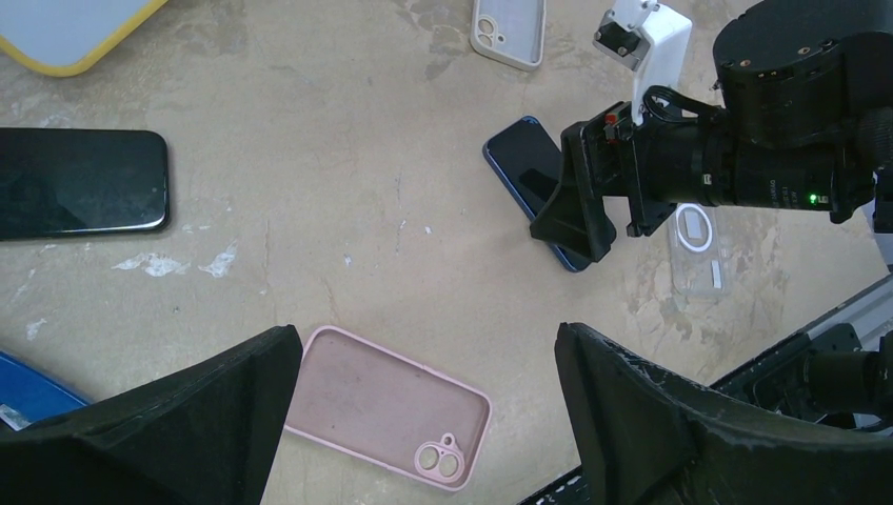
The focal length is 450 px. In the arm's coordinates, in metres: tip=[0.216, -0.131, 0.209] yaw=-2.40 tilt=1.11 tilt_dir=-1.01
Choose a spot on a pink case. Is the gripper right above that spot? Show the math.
Pink case: pixel (379, 407)
Where the gripper would land: (344, 353)
Offset right in the picture ≈ 0.028 m
Offset up in the picture ≈ -0.038 m
Picture right, in the arm's axes = (cos(yaw), sin(yaw)) = (cos(-2.40), sin(-2.40)) = (-0.737, -0.675)
Picture up, in the arm's axes = (-sin(yaw), cos(yaw)) = (0.675, -0.737)
Move = offset right × picture right + offset up × picture up = 0.028 × (-0.737, -0.675) + (-0.038) × (0.675, -0.737) = (-0.046, 0.009) m
Target = tip + move = (0.216, -0.131) + (-0.046, 0.009) = (0.170, -0.122) m
Distance to move = √((-0.046)² + 0.009²) = 0.047 m
Lined up (within 0.02 m)? 0.047 ≥ 0.02, so no
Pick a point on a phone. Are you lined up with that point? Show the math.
Phone: pixel (82, 176)
Where the gripper would land: (344, 353)
Offset right in the picture ≈ -0.173 m
Offset up in the picture ≈ 0.107 m
Picture right, in the arm's axes = (cos(yaw), sin(yaw)) = (cos(-2.40), sin(-2.40)) = (-0.737, -0.675)
Picture up, in the arm's axes = (-sin(yaw), cos(yaw)) = (0.675, -0.737)
Move = offset right × picture right + offset up × picture up = -0.173 × (-0.737, -0.675) + 0.107 × (0.675, -0.737) = (0.200, 0.038) m
Target = tip + move = (0.216, -0.131) + (0.200, 0.038) = (0.416, -0.093) m
Distance to move = √(0.200² + 0.038²) = 0.204 m
Lined up (within 0.02 m)? 0.204 ≥ 0.02, so no
